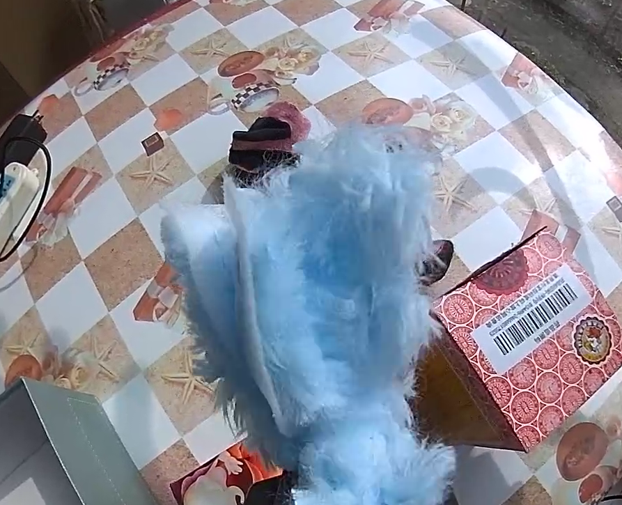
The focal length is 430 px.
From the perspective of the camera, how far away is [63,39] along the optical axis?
0.772 m

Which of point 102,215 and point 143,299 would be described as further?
point 102,215

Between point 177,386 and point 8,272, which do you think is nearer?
point 177,386

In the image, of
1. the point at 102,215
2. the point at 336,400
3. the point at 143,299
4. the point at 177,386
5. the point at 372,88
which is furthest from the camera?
the point at 372,88

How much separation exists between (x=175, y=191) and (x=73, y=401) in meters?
0.204

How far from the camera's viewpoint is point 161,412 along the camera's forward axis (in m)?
0.303

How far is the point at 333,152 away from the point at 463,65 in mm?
425

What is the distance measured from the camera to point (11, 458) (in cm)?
27.1

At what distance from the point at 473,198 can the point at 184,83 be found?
329 mm

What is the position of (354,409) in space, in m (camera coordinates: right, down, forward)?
(0.009, 0.032, 0.082)

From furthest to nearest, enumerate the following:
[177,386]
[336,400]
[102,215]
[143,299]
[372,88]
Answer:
[372,88] → [102,215] → [143,299] → [177,386] → [336,400]

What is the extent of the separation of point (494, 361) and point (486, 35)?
1.491ft

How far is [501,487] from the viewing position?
0.256 m

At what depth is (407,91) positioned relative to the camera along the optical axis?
0.416m

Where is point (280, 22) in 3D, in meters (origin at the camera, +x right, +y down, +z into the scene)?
(-0.042, -0.287, 0.475)

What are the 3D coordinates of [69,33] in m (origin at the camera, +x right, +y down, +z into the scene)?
(-0.556, -0.535, 0.780)

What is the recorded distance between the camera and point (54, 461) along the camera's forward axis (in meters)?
0.288

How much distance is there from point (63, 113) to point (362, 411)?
20.86 inches

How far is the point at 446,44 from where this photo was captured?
445 mm

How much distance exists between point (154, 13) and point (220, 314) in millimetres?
600

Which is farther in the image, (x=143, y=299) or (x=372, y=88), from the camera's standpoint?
(x=372, y=88)

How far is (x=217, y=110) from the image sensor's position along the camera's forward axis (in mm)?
419

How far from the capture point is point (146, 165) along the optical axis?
397 mm
